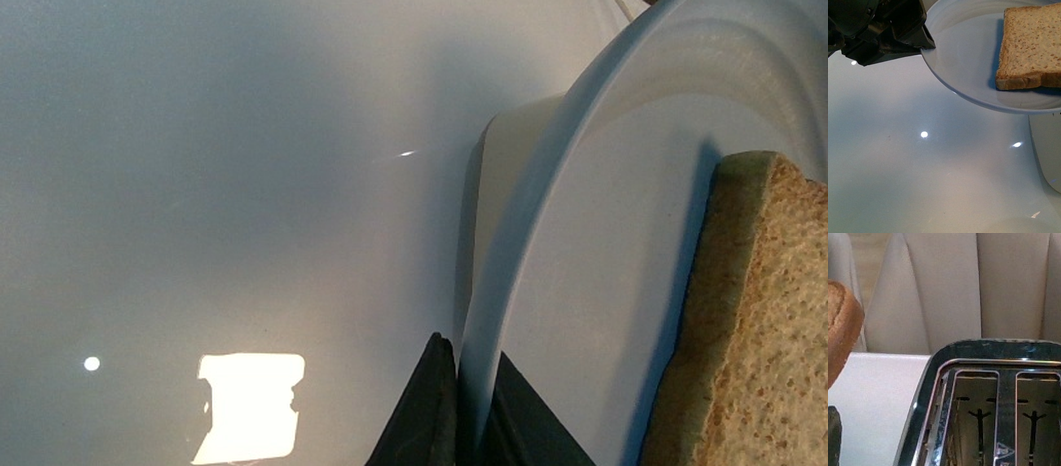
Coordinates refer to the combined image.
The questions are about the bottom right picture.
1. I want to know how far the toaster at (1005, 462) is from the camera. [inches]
That's 10.9 in.
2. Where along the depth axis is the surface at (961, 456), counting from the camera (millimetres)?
Estimated at 434 mm.
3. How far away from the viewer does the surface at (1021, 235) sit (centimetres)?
About 83.7 cm from the camera.
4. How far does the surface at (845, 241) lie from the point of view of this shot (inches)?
32.1 in, roughly.
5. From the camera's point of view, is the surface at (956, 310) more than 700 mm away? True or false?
true
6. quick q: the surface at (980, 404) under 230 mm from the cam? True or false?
false
